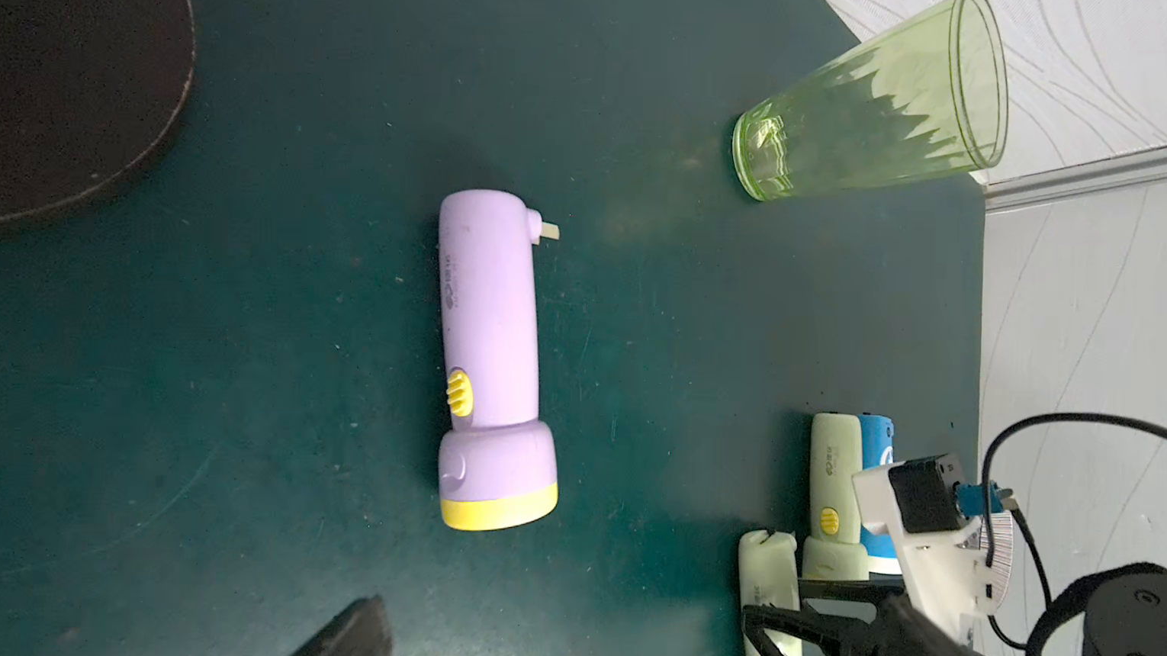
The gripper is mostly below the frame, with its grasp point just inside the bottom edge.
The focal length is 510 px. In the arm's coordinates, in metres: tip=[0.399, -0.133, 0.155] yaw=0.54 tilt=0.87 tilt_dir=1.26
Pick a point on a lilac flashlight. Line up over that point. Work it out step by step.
Lilac flashlight: at (498, 451)
Going straight down, the gripper lands at: (394, 496)
Offset right in the picture ≈ 0.024 m
Offset up in the picture ≈ 0.018 m
Picture right, in the arm's axes = (cos(yaw), sin(yaw)) = (cos(0.54), sin(0.54)) = (0.858, 0.514)
Picture up, in the arm's axes = (-sin(yaw), cos(yaw)) = (-0.514, 0.858)
Move = offset right * picture right + offset up * picture up = 0.024 * (0.858, 0.514) + 0.018 * (-0.514, 0.858) = (0.011, 0.028) m
New position = tip + move = (0.399, -0.133) + (0.011, 0.028) = (0.410, -0.105) m
Distance to move = sqrt(0.011^2 + 0.028^2) = 0.030 m
Lined up to begin with (within 0.02 m)? 0.030 >= 0.02, so no
